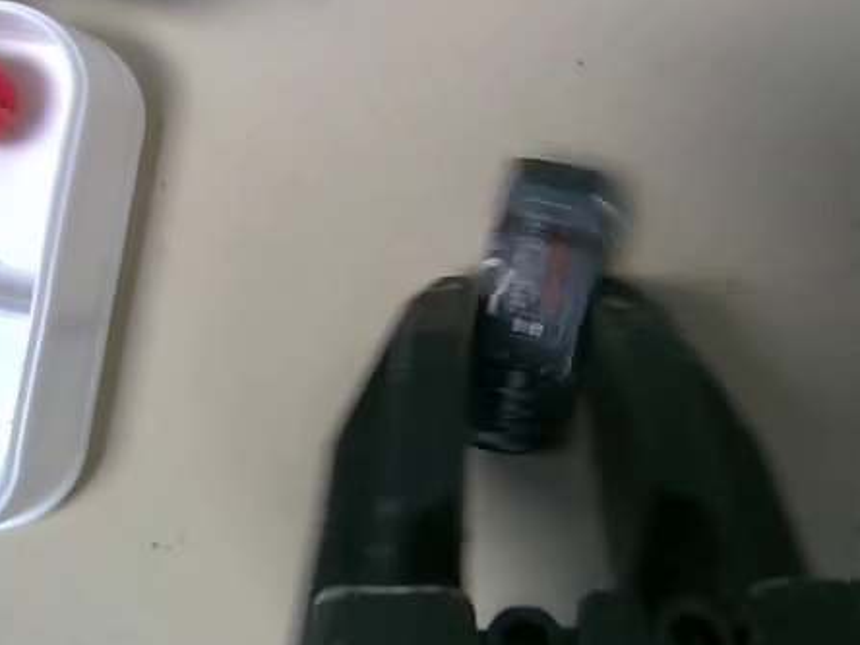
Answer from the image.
the tiny black-grey block at column 541, row 264 how wide
Use mm. Number only.
16

Tell me the distance between the camera and the tiny black-grey block at column 541, row 264. Use mm. Number only.
112

How long is the tiny black-grey block at column 541, row 264 at its longest point in mm? Number only.
44

